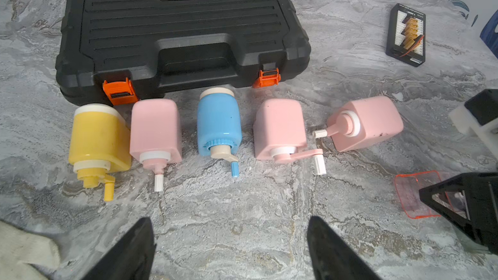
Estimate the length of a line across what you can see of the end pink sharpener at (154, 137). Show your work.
Actual size: about 11.4 cm
Edge pixels: (154, 99), (156, 191)
Apparent size = sqrt((156 - 154)^2 + (191 - 99)^2) = 92 px
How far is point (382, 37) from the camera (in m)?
0.468
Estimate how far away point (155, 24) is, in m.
0.316
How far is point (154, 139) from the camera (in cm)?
24.6
